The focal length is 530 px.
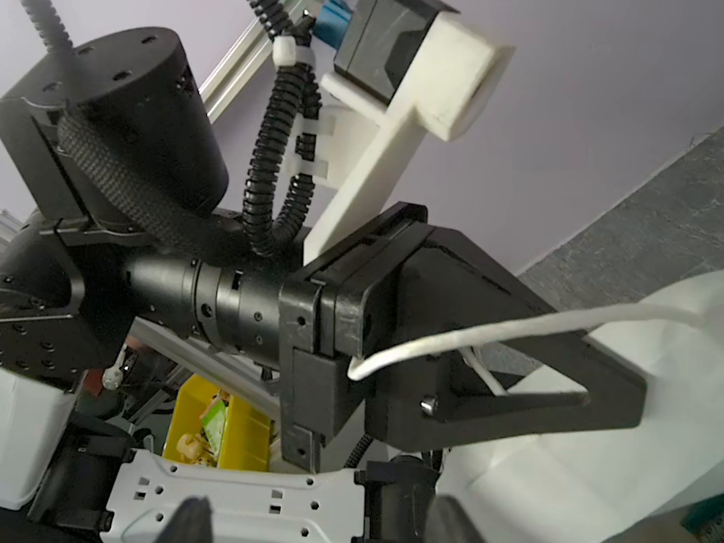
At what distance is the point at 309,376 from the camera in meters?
0.173

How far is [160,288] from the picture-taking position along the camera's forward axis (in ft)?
0.716

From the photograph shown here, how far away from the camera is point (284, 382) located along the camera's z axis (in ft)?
0.580

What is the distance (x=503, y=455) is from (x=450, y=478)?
0.93 inches

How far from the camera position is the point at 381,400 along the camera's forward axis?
0.195 m

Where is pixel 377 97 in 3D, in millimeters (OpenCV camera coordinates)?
(4, -51, 164)

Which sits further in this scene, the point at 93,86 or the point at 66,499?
the point at 66,499

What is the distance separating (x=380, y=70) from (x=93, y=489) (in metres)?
0.360

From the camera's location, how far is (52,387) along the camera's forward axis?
261 mm

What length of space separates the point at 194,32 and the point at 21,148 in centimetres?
36.0

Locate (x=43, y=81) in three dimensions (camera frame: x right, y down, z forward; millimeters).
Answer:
(-113, -63, 176)

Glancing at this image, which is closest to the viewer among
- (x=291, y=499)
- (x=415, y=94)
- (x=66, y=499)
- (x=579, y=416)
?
(x=415, y=94)

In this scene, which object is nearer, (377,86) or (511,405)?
(377,86)

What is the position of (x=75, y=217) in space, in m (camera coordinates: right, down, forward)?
(-0.116, -0.021, 0.206)

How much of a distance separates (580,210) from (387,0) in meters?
0.537

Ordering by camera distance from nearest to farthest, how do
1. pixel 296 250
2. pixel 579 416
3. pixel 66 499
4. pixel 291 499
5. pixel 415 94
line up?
pixel 415 94 < pixel 579 416 < pixel 296 250 < pixel 66 499 < pixel 291 499

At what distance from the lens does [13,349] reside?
0.239 metres

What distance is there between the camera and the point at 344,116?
179mm

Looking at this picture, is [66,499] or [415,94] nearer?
[415,94]

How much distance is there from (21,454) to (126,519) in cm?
10.5

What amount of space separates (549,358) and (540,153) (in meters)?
0.459

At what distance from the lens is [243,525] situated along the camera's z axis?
40.3 centimetres

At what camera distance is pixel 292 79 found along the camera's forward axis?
163 millimetres
